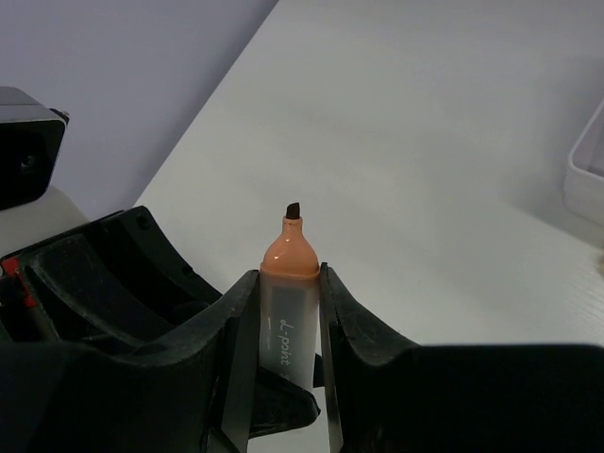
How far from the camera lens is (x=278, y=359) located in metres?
0.151

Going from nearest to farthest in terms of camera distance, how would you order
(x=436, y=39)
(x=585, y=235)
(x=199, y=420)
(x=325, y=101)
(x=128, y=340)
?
1. (x=199, y=420)
2. (x=128, y=340)
3. (x=585, y=235)
4. (x=436, y=39)
5. (x=325, y=101)

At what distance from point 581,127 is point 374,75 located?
0.215 meters

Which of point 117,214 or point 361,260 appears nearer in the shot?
point 117,214

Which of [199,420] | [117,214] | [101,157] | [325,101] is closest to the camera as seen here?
[199,420]

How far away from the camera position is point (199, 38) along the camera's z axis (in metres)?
0.544

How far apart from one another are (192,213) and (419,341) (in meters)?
0.337

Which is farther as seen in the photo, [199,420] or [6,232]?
[6,232]

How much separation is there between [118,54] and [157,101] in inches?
3.16

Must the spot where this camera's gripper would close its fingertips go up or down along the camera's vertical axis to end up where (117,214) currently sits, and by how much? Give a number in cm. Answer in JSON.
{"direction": "up", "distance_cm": 2.6}

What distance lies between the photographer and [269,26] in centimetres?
56.0

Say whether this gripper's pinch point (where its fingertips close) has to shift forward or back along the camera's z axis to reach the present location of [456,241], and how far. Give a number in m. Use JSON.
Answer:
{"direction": "forward", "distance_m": 0.169}

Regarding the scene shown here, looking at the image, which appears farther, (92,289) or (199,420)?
(92,289)

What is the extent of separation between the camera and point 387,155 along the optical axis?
1.250 feet

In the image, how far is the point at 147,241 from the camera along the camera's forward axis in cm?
17.3

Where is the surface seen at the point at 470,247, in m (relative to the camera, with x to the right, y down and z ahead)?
(0.139, 0.015, 0.311)

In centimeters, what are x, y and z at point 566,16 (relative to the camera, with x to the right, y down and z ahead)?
(23.8, -19.3, 33.5)

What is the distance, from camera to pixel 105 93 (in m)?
0.504

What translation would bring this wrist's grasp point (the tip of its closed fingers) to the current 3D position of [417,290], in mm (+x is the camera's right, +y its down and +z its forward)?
(103, 33, 172)

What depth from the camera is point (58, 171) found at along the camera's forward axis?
516 mm

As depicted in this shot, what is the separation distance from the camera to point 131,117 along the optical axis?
0.542 metres

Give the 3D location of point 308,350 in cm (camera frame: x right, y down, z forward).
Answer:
(0.2, 4.9, 15.1)

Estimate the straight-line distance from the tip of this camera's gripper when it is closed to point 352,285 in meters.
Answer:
0.212

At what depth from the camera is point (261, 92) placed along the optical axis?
517mm

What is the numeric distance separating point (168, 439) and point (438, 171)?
338 millimetres

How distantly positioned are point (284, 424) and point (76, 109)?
20.02 inches

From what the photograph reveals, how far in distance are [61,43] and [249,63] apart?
0.783 feet
